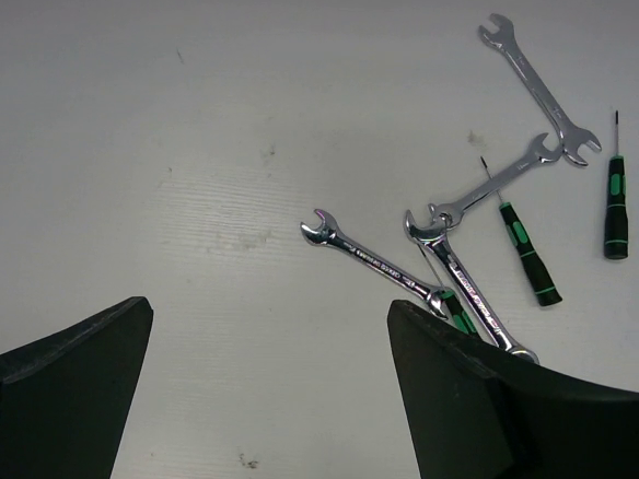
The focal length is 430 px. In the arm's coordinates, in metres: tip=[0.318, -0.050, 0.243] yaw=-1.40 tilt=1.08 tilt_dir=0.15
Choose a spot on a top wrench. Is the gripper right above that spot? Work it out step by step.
Top wrench: at (537, 89)
Spot straight below the gripper: (267, 330)
Gap right in the image ≈ 0.256 m
Gap up in the image ≈ 0.231 m
Image right, in the arm's axes = (cos(yaw), sin(yaw)) = (cos(-1.40), sin(-1.40)) = (0.170, -0.985)
Image up, in the arm's axes = (-sin(yaw), cos(yaw)) = (0.985, 0.170)
Move = gap right × image right + gap up × image up = 0.256 × (0.170, -0.985) + 0.231 × (0.985, 0.170) = (0.271, -0.213) m
Target = tip + move = (0.318, -0.050) + (0.271, -0.213) = (0.589, -0.263) m
Distance to move = √(0.271² + (-0.213)²) = 0.345 m
Lined up (within 0.02 m)? 0.345 ≥ 0.02, so no
